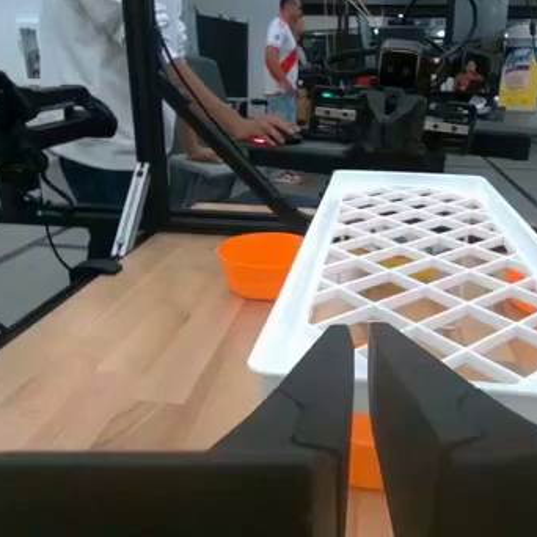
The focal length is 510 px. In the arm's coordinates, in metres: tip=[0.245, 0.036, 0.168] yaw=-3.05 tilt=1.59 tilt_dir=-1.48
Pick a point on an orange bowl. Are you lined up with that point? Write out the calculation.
Orange bowl: pixel (252, 272)
Going straight down, the gripper lands: below the picture
Gap right in the picture ≈ -0.071 m
Gap up in the picture ≈ 0.415 m
Picture right, in the arm's axes = (cos(yaw), sin(yaw)) = (cos(-3.05), sin(-3.05)) = (-0.996, -0.091)
Picture up, in the arm's axes = (-sin(yaw), cos(yaw)) = (0.091, -0.996)
Move = gap right × picture right + gap up × picture up = -0.071 × (-0.996, -0.091) + 0.415 × (0.091, -0.996) = (0.108, -0.407) m
Goal = tip + move = (0.245, 0.036) + (0.108, -0.407) = (0.353, -0.371) m
Distance to move = √(0.108² + (-0.407)²) = 0.421 m
Lined up (within 0.02 m)? 0.421 ≥ 0.02, so no
